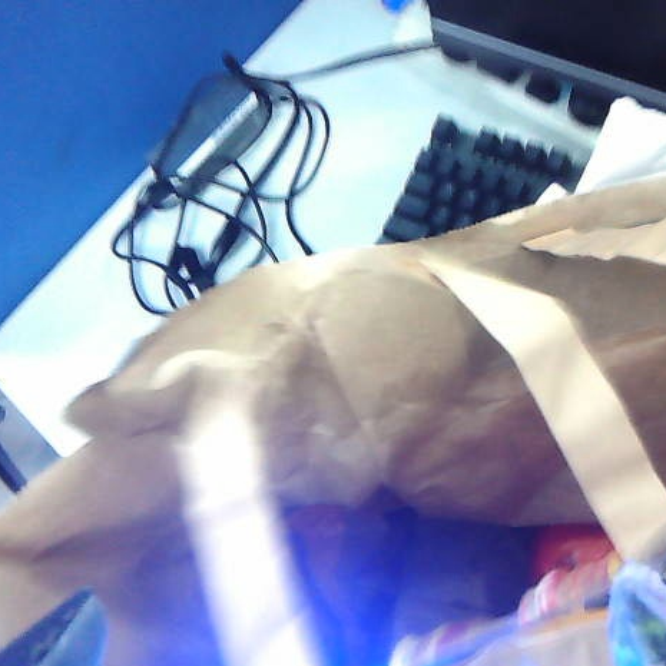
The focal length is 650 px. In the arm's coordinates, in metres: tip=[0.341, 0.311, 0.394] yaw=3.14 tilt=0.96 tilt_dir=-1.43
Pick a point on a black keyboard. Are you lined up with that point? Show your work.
Black keyboard: at (469, 178)
Going straight down, the gripper lands at: (519, 615)
Gap right in the picture ≈ -0.021 m
Gap up in the picture ≈ 0.307 m
Picture right, in the arm's axes = (cos(yaw), sin(yaw)) = (cos(3.14), sin(3.14)) = (-1.000, 0.002)
Picture up, in the arm's axes = (-sin(yaw), cos(yaw)) = (-0.002, -1.000)
Move = gap right × picture right + gap up × picture up = -0.021 × (-1.000, 0.002) + 0.307 × (-0.002, -1.000) = (0.020, -0.307) m
Target = tip + move = (0.341, 0.311) + (0.020, -0.307) = (0.361, 0.004) m
Length of the move = √(0.020² + (-0.307)²) = 0.308 m
Lined up (within 0.02 m)? 0.308 ≥ 0.02, so no
